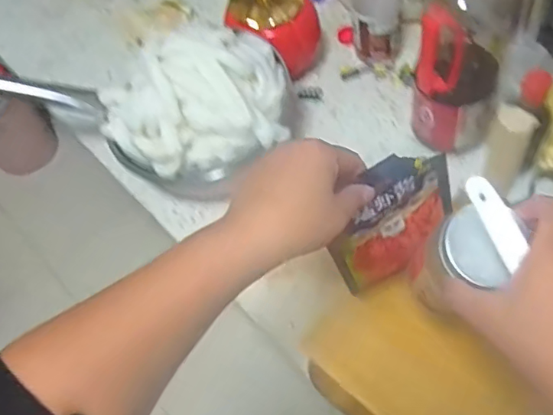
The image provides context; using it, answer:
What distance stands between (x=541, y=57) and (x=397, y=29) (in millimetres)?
209

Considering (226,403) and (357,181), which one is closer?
(357,181)

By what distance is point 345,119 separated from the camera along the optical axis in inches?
28.92

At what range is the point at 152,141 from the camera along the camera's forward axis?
2.021 feet

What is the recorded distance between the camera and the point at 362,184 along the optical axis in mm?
398

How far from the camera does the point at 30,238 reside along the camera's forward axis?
200.7 cm

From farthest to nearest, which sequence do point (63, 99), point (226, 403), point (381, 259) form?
point (226, 403), point (63, 99), point (381, 259)

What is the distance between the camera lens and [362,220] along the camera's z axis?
42.9cm

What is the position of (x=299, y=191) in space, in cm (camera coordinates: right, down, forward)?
(1.6, -1.0, 34.1)

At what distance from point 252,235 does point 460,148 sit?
16.23 inches

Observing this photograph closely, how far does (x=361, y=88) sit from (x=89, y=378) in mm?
584

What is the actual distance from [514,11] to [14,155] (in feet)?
5.259

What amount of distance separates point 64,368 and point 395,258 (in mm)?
304

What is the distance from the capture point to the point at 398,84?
75.7 cm

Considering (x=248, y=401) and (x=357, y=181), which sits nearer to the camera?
(x=357, y=181)

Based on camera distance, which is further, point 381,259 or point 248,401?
point 248,401

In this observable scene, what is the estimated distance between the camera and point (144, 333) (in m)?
0.297

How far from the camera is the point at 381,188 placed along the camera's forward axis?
0.408 meters

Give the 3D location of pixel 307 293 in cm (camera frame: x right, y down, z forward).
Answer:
(3.7, 10.0, 61.7)

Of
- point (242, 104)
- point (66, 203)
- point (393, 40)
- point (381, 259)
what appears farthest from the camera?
point (66, 203)

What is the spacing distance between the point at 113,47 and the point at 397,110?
46.4cm

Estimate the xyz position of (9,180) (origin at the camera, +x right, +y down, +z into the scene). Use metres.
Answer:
(-0.816, -0.079, 1.858)

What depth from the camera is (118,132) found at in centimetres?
64.6
